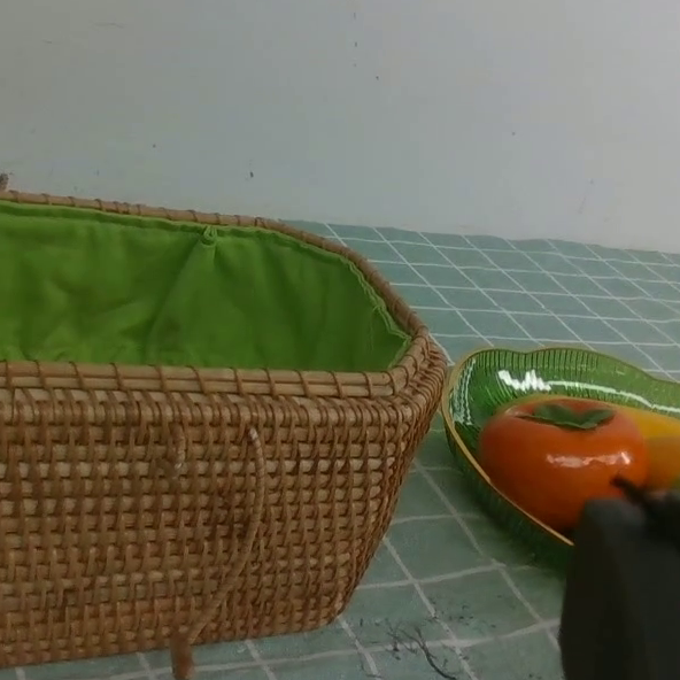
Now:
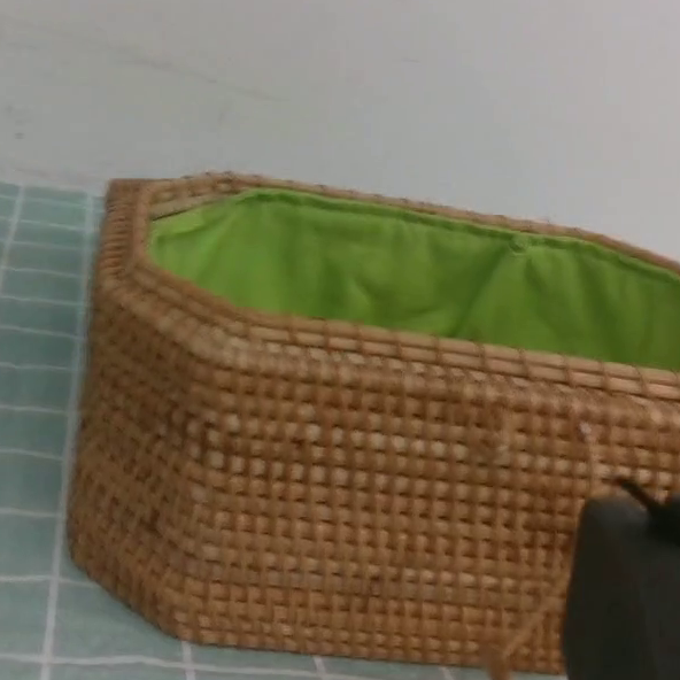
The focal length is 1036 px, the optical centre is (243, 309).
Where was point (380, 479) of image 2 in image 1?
[68, 503]
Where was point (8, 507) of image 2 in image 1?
out of view
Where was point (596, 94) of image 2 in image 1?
[285, 55]
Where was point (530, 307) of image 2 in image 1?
[218, 293]
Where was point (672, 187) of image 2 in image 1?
[359, 139]
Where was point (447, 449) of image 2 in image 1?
[130, 468]
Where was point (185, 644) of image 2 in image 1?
out of view
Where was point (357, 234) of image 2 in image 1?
[45, 238]
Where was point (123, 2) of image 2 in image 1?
out of view
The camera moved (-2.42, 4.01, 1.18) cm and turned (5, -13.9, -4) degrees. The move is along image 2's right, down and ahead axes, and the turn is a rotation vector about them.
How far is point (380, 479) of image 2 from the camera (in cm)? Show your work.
Same point in image 1: (68, 503)
Lens distortion: small
With the camera's turn undone = (68, 503) rotated by (-5, 13.9, 4) degrees = (304, 591)
Parallax in y = 591 - 479 = 112 px
Pixels from centre = 591 - 309 = 282 px
Depth = (focal length * move down - pixels from centre * move ahead) / parallax = (1036 * 4.01 - 282 * 1.18) / 112 = (4154.36 - 332.76) / 112 = 3821.6 / 112 = 34.1 cm
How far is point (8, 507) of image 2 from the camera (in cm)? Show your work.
Same point in image 1: out of view, so can't triangulate
Estimated depth: about 42.0 cm
